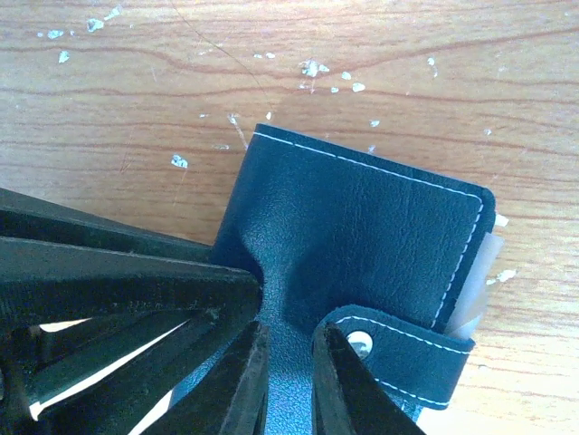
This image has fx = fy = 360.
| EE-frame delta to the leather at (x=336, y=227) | right by 1.2 cm, up by 2.3 cm, forward by 1.9 cm |
